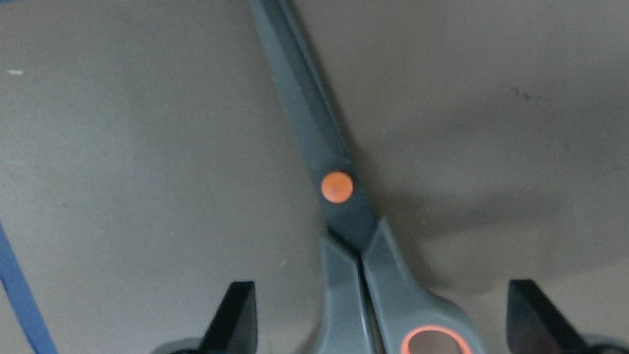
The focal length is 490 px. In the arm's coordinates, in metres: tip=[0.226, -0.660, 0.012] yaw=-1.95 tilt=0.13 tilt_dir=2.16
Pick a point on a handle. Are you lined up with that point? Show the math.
Handle: at (408, 312)
Going straight down, the gripper lands at: (379, 325)
Gap right in the picture ≈ 0.010 m
Gap up in the picture ≈ 0.005 m
Picture right, in the arm's axes = (cos(yaw), sin(yaw)) = (cos(-1.95), sin(-1.95)) = (-0.370, -0.929)
Picture up, in the arm's axes = (-sin(yaw), cos(yaw)) = (0.929, -0.370)
Move = gap right · picture right + gap up · picture up = 0.010 · (-0.370, -0.929) + 0.005 · (0.929, -0.370) = (0.001, -0.011) m
Goal = tip + move = (0.226, -0.660) + (0.001, -0.011) = (0.227, -0.671) m
Distance to move = √(0.001² + (-0.011)²) = 0.011 m
Lined up (within 0.02 m)? 0.011 < 0.02, so yes
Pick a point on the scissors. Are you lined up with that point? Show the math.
Scissors: at (367, 278)
Going straight down, the gripper lands at: (379, 325)
Gap right in the picture ≈ -0.004 m
Gap up in the picture ≈ 0.016 m
Picture right, in the arm's axes = (cos(yaw), sin(yaw)) = (cos(-1.95), sin(-1.95)) = (-0.370, -0.929)
Picture up, in the arm's axes = (-sin(yaw), cos(yaw)) = (0.929, -0.370)
Move = gap right · picture right + gap up · picture up = -0.004 · (-0.370, -0.929) + 0.016 · (0.929, -0.370) = (0.016, -0.002) m
Goal = tip + move = (0.226, -0.660) + (0.016, -0.002) = (0.242, -0.662) m
Distance to move = √(0.016² + (-0.002)²) = 0.016 m
Lined up (within 0.02 m)? 0.016 < 0.02, so yes
